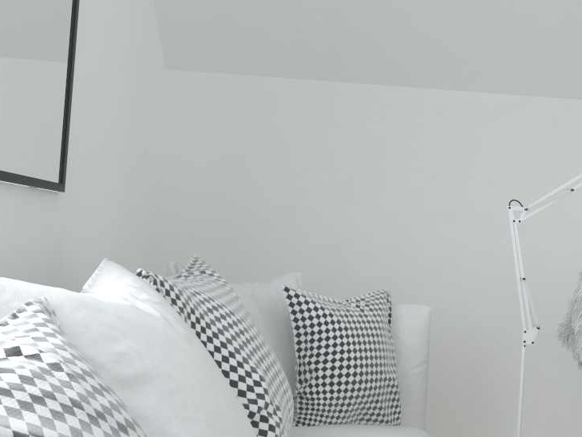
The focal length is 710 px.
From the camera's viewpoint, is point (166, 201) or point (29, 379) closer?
point (29, 379)

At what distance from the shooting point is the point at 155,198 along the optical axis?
9.69ft

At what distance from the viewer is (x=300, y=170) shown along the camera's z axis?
2960 mm

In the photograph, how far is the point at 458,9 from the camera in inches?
102

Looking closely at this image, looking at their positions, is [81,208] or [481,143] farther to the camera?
[481,143]

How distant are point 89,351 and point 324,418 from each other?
1.17m

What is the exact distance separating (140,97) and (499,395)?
1866 mm

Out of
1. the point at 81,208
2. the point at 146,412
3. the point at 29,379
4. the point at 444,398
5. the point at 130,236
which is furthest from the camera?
the point at 444,398

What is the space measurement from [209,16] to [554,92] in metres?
1.45

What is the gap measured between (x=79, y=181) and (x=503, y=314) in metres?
1.82

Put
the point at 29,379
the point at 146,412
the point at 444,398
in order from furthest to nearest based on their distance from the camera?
the point at 444,398 > the point at 146,412 > the point at 29,379

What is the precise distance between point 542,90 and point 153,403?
248 cm

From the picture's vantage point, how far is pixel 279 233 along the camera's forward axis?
296 centimetres

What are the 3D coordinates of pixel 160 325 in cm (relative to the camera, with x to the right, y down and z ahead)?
(-19, 16, 104)

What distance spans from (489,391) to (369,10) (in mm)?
1619

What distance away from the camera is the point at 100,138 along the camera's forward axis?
7.04ft

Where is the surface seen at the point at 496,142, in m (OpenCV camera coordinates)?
(0.87, -0.32, 2.95)

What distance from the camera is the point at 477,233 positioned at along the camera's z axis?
2.94m

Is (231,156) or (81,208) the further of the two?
(231,156)

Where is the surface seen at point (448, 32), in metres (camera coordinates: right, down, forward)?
(0.61, -0.72, 2.70)

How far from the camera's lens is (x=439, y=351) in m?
2.93

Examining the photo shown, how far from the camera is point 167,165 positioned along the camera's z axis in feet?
9.75

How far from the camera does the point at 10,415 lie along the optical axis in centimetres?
54
